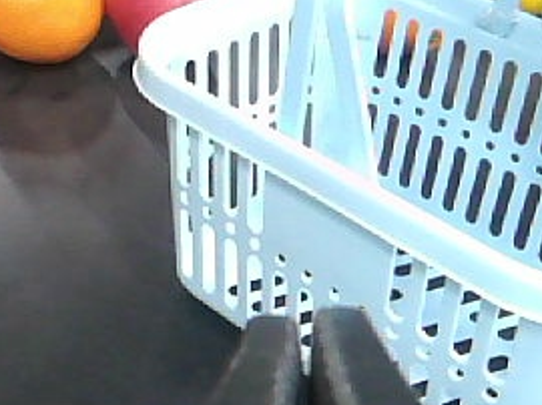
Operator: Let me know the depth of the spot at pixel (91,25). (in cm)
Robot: 72.8 cm
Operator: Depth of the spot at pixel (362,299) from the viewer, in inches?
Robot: 17.0 in
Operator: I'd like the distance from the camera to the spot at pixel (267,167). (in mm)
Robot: 419 mm
